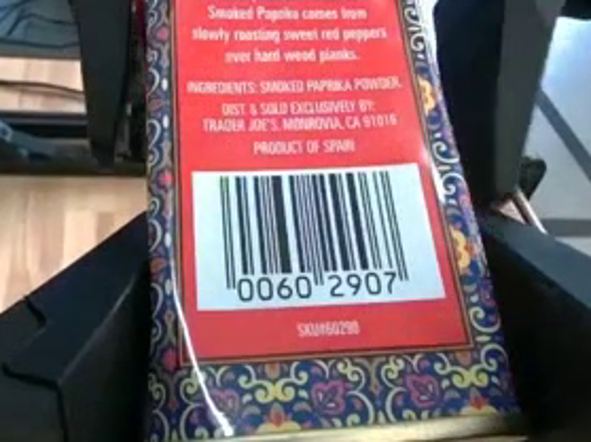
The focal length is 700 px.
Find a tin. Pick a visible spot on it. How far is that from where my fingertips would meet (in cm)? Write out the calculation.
Where the fingertips would meet: pixel (330, 245), depth: about 10.9 cm
Tin: pixel (331, 366), depth: about 7.6 cm
Ahead = object depth - fingertip depth = 7.6 - 10.9 = -3.3 cm
Right of the fingertips: about -0.3 cm
Down from the fingertips: about 0.8 cm
Distance = sqrt(ahead^2 + right^2 + down^2) = sqrt((-3.3)^2 + (-0.3)^2 + 0.8^2) = 3.4 cm
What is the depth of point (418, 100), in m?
0.094
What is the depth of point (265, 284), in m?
0.080
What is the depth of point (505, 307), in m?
0.094
